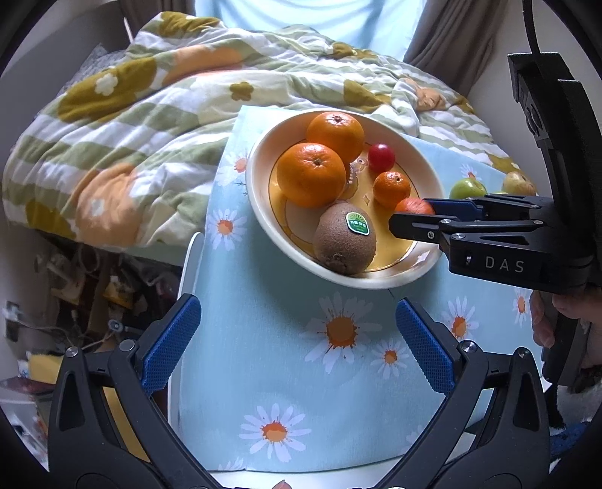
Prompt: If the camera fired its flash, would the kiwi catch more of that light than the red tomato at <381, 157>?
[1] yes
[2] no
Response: [1]

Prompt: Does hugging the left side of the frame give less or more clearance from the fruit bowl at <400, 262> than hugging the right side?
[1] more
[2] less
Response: [1]

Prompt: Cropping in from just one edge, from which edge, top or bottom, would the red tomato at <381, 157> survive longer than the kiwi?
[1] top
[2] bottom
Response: [2]

